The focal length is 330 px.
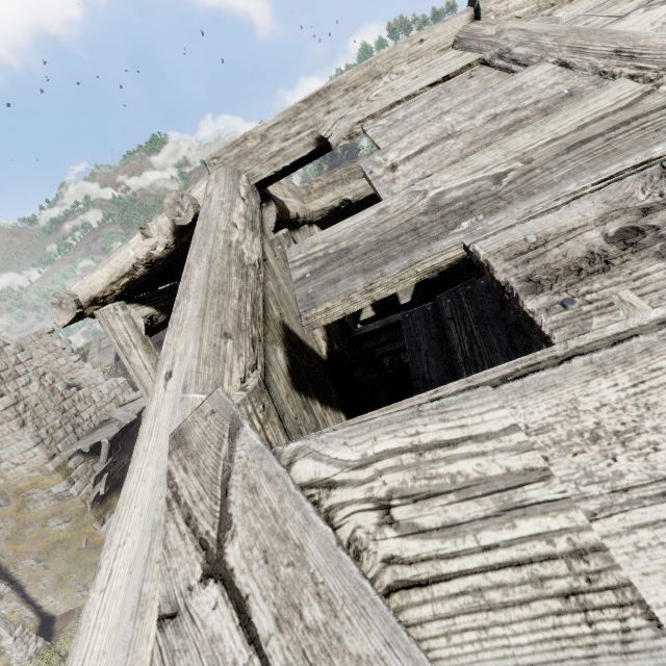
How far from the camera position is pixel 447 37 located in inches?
108

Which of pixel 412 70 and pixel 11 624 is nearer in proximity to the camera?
pixel 412 70

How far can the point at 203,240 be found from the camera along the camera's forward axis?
2209mm

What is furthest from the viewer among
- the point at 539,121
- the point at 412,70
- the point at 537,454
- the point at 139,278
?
the point at 139,278

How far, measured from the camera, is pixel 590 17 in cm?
219

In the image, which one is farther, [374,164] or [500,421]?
[374,164]

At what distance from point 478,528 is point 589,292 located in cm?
77

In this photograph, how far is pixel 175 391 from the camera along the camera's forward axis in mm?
1325

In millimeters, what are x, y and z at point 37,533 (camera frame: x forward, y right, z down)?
(13336, -11815, 8022)

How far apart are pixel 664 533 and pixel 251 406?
3.96 feet

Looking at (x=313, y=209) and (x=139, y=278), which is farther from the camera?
(x=313, y=209)

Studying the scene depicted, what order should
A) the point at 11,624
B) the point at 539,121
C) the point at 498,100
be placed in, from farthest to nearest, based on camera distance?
the point at 11,624 > the point at 498,100 > the point at 539,121

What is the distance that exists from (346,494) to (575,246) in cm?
111

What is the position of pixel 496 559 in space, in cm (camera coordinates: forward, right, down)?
(69, 34, 47)

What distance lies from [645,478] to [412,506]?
482 mm

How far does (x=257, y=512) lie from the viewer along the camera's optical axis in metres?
0.77

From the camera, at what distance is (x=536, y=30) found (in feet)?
6.86

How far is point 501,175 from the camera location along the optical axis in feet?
4.92

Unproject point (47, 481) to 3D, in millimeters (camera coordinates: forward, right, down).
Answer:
(12672, -10870, 5643)

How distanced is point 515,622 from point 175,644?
0.63m

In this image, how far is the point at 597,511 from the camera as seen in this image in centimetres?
68

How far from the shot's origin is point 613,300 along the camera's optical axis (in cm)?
97

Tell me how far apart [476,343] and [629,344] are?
1.65m
